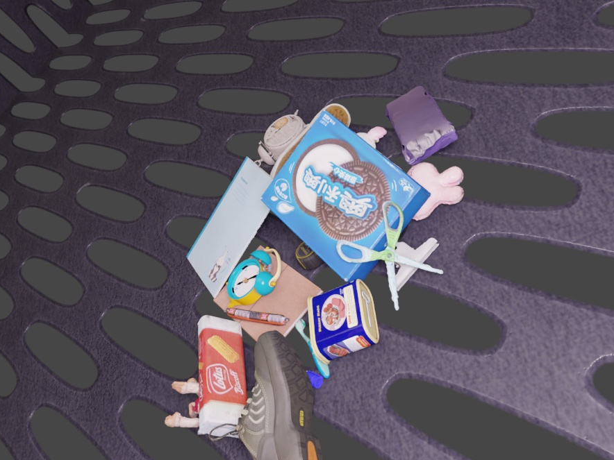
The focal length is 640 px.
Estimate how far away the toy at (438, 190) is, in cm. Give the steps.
Endpoints: (421, 162), (421, 220)
Physical size: about 9.7 cm
Size in the image = 220 - 162 = 58 px
Distance = focal length * physical size / size in the image = 640 * 9.7 / 58 = 107.0 cm
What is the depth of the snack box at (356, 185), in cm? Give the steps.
Endpoints: (297, 144), (404, 228)
Physical size: about 22.9 cm
Size in the image = sqrt((404 - 297)^2 + (228 - 144)^2) = 136 px
Distance = focal length * physical size / size in the image = 640 * 22.9 / 136 = 107.8 cm
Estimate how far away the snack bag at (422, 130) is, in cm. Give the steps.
Endpoints: (402, 95), (436, 152)
Physical size: about 11.9 cm
Size in the image = sqrt((436 - 402)^2 + (152 - 95)^2) = 66 px
Distance = focal length * physical size / size in the image = 640 * 11.9 / 66 = 115.4 cm
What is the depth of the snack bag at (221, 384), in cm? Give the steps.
Endpoints: (224, 318), (219, 437)
Physical size: about 19.8 cm
Size in the image = sqrt((224 - 219)^2 + (437 - 318)^2) = 119 px
Distance = focal length * physical size / size in the image = 640 * 19.8 / 119 = 106.5 cm
